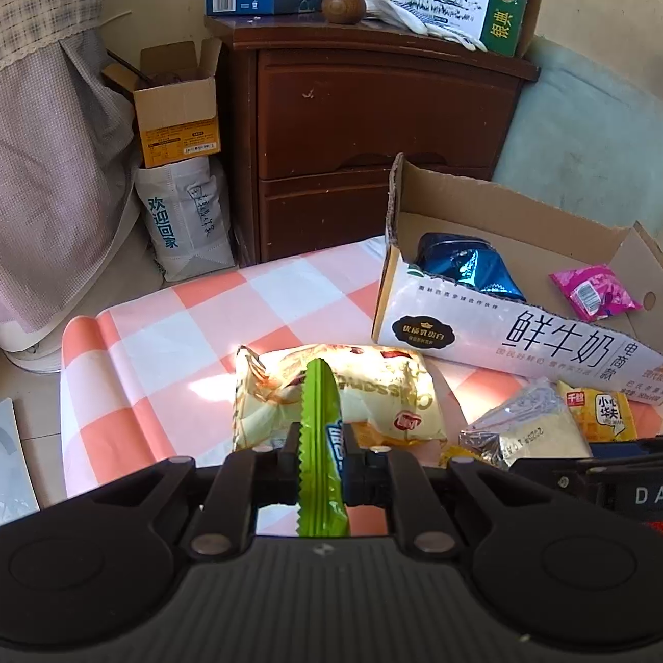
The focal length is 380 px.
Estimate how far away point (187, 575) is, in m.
0.050
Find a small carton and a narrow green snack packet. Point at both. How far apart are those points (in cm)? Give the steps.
Small carton: pixel (174, 123), depth ≈ 46.1 cm
Narrow green snack packet: pixel (320, 407), depth ≈ 12.5 cm
Offset in the image plane ≈ 40.7 cm
Depth offset = 46.1 - 12.5 = 33.6 cm
Straight-line distance = √(offset in the image plane² + depth offset²) = √(40.7² + 33.6²) = 52.8 cm
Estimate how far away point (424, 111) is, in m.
0.469
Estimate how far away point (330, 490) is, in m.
0.105
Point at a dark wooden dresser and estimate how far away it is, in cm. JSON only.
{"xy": [379, 128], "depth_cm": 47.4}
